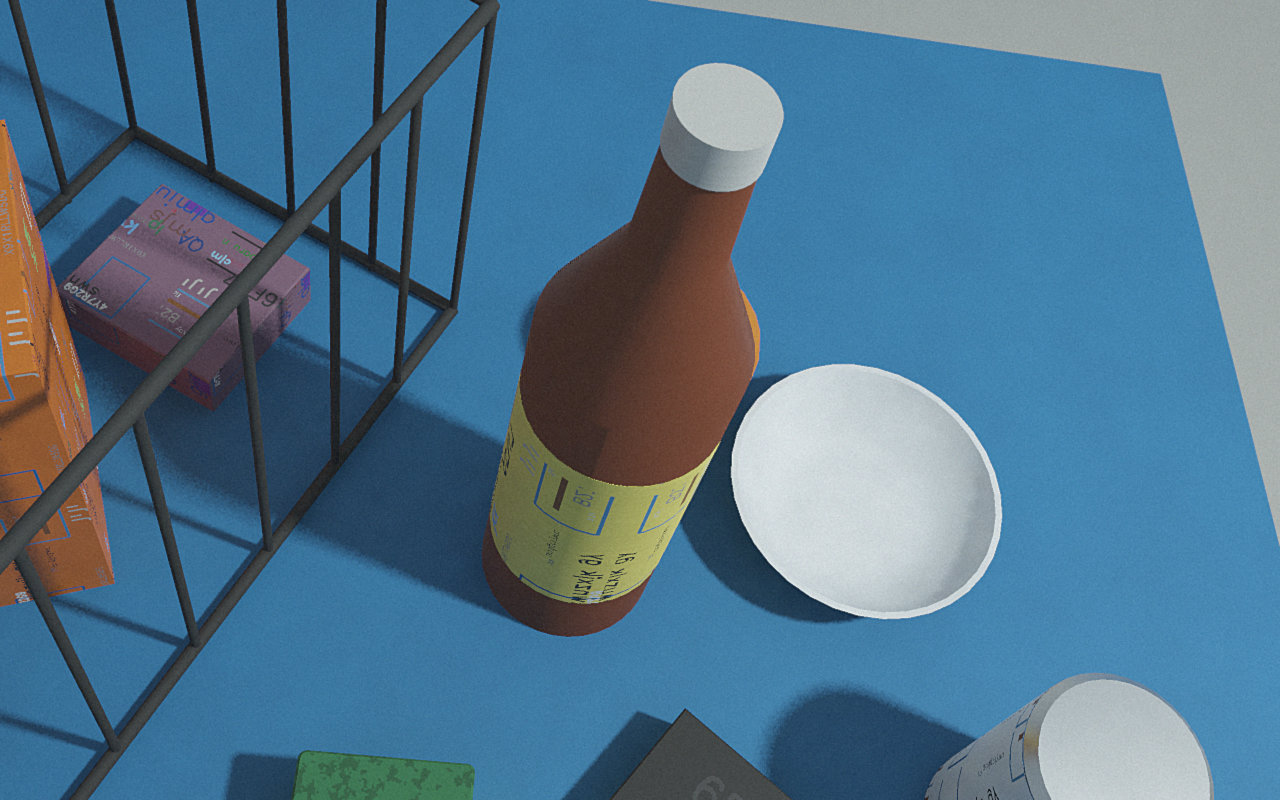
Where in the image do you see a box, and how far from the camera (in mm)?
(175, 288), 617 mm

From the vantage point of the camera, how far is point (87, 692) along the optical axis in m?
0.471

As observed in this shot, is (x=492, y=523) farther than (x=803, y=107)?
No

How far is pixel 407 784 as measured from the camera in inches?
20.52

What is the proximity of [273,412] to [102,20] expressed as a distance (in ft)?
0.824

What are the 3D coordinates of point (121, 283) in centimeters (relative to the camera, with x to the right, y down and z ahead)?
(-23.1, -5.2, 61.3)

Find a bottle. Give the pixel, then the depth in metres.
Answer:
(632, 372), 0.427 metres

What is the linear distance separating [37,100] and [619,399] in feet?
1.082

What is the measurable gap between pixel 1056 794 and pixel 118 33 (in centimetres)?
51.0

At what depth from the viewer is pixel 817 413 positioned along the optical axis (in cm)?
66.6

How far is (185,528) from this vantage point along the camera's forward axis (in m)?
0.591

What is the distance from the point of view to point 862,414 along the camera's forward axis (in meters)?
0.670

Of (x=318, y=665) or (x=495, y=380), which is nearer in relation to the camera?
(x=318, y=665)

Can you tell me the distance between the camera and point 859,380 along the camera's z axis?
664 mm

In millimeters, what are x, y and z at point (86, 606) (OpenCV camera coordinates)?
(-228, 85, 567)

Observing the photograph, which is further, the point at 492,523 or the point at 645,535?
the point at 492,523

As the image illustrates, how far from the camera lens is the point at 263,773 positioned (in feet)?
1.797

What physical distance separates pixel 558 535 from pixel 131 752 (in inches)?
7.60

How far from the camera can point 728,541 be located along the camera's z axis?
63.7 centimetres
